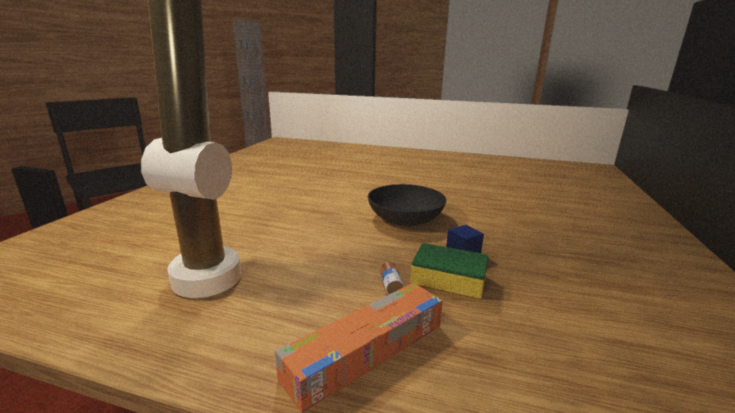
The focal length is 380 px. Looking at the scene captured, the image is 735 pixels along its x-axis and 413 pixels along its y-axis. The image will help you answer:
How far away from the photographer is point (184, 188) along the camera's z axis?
46.2 centimetres

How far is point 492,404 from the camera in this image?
0.366m

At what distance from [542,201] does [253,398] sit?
75.1cm

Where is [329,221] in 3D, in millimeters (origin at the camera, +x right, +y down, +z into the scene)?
(-76, 30, 753)

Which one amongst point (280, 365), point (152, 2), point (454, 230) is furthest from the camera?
point (454, 230)

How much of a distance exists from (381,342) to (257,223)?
1.398 ft

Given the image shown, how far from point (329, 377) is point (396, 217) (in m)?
0.374

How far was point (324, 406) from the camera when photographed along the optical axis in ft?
1.183

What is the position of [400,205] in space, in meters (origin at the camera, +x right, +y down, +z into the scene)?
(0.071, -0.003, 0.815)

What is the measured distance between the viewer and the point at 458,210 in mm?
819

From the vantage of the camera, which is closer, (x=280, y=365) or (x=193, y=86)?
(x=280, y=365)

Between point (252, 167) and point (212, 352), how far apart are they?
2.433ft

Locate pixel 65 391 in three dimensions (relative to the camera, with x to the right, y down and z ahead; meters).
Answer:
(-1.058, 0.648, 1.329)

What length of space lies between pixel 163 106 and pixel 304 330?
1.030 ft

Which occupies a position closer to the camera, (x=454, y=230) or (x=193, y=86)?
(x=193, y=86)

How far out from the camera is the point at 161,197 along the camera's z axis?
85.9 centimetres

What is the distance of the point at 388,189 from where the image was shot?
81.8 cm

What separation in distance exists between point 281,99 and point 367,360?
3.992 feet

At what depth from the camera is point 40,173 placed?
198.3 centimetres

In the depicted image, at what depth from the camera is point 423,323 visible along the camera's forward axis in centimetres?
44.1

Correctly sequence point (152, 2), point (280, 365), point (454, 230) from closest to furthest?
point (280, 365) → point (152, 2) → point (454, 230)

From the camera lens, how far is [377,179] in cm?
100.5
